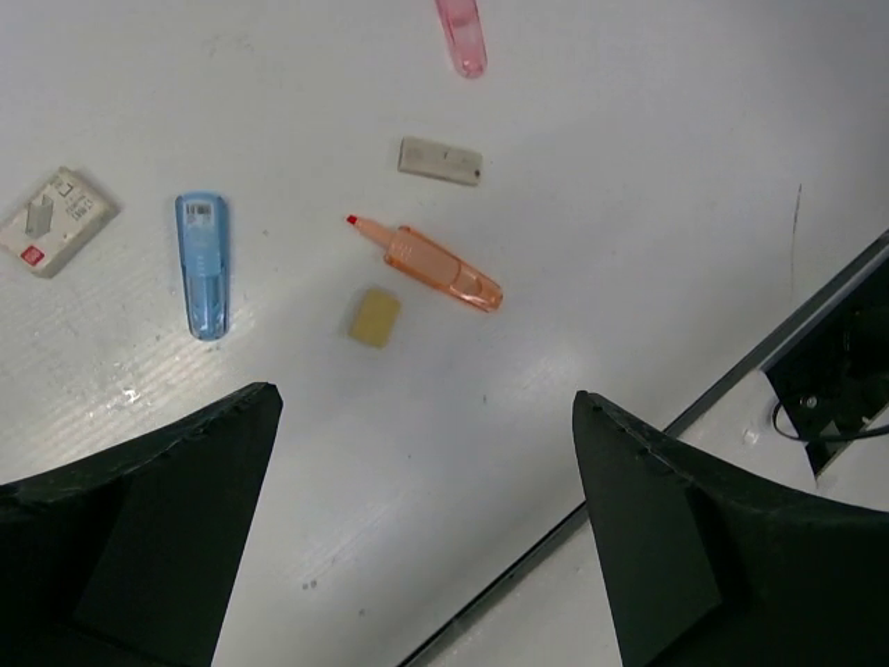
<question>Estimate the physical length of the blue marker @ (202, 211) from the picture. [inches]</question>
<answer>It comes to about 3.3 in.</answer>
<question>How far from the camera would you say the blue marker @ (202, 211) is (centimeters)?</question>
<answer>31.1 cm, roughly.</answer>
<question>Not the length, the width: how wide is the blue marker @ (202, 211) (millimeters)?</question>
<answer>Maybe 26 mm.</answer>
